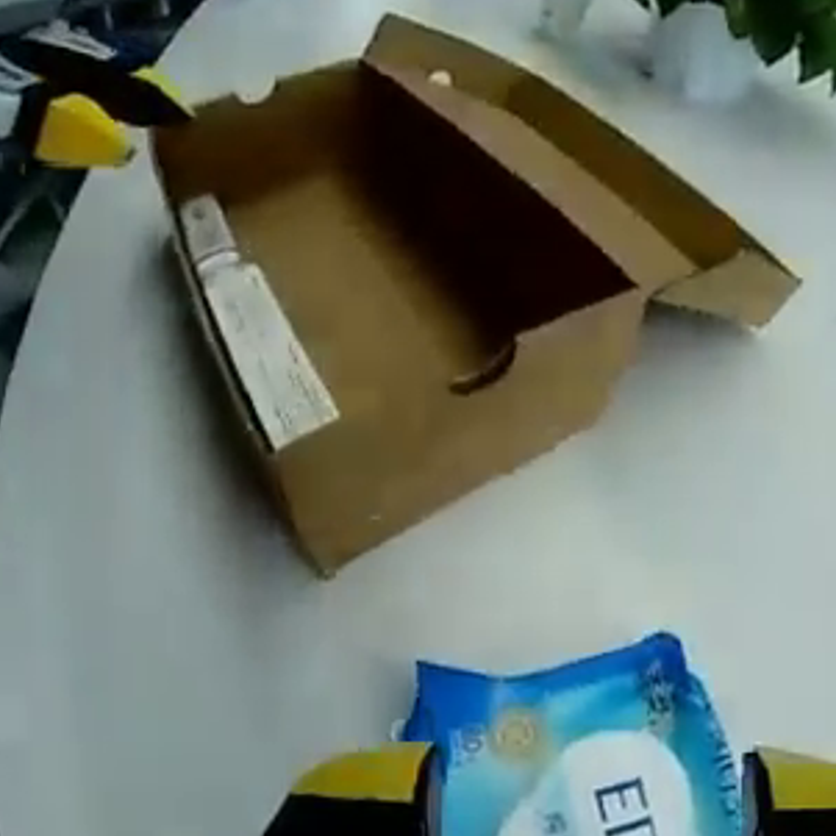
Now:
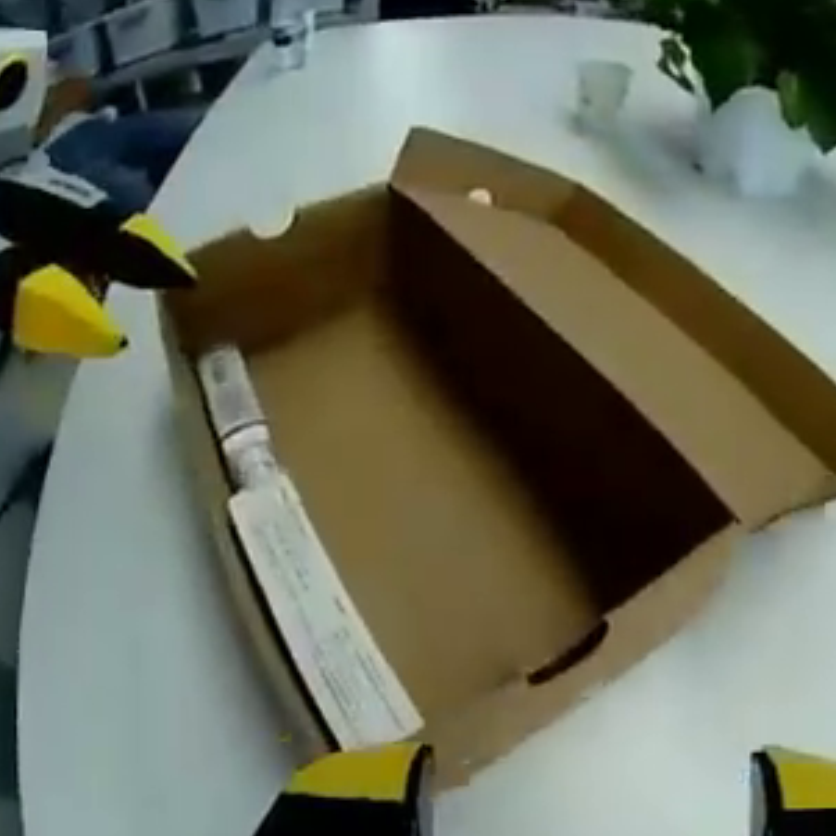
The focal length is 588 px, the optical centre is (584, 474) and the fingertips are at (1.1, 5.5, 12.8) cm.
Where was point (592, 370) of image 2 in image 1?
[528, 185]
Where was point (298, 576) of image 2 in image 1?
[260, 336]
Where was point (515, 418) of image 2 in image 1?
[458, 247]
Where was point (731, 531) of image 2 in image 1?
[634, 300]
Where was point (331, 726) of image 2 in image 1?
[272, 438]
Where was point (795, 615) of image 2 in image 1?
[707, 424]
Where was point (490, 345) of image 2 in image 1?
[441, 186]
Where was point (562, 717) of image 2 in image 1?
[474, 493]
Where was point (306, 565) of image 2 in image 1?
[268, 328]
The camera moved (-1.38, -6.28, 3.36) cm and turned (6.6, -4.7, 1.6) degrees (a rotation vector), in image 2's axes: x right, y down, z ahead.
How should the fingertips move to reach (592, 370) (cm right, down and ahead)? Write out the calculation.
In image 1: (528, 185)
Lens distortion: too large to triangulate
Depth ≈ 23.2 cm
Right of the camera = (x − centre x) × depth / focal length = (592 − 584) × 23.2 / 588 = 0.3 cm
Down from the camera = (y − centre y) × depth / focal length = (370 − 474) × 23.2 / 588 = -4.1 cm
Offset = (right, down, depth) − fingertips = (0.3, -4.1, 23.2) − (1.1, 5.5, 12.8) = (-0.8, -9.6, 10.4) cm
Is that point where the fingertips would close? no
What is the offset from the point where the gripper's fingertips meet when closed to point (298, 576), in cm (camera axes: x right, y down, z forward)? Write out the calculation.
In image 1: (260, 336)
Lens distortion: too large to triangulate
Depth ≈ 18.4 cm
Right of the camera ≈ -9.9 cm
Down from the camera ≈ 3.5 cm
Offset = (right, down, depth) − fingertips = (-9.9, 3.5, 18.4) − (1.1, 5.5, 12.8) = (-11.0, -2.0, 5.6) cm
Is that point where the fingertips would close? no
